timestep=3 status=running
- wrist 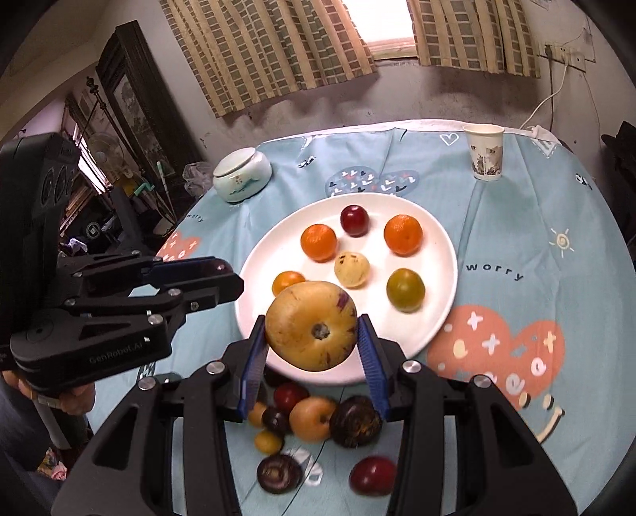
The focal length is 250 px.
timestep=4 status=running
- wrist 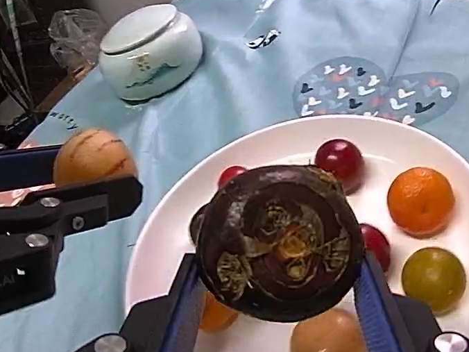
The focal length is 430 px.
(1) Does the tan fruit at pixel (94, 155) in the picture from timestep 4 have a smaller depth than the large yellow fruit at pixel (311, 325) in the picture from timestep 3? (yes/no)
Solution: No
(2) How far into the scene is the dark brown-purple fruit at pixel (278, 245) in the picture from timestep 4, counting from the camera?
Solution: Approx. 106 mm
